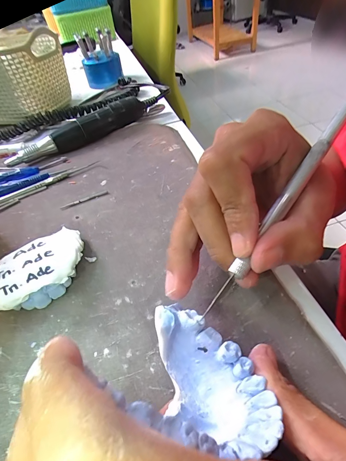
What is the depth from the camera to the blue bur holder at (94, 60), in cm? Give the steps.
Opposite edges: (95, 29), (112, 87)
Physical size across the view ~ 9.5 cm
Size in the image = sqrt((112 - 95)**2 + (87 - 29)**2) = 60 px
Focal length ~ 280 px
Distance = focal length * physical size / size in the image = 280 * 9.5 / 60 = 44.3 cm
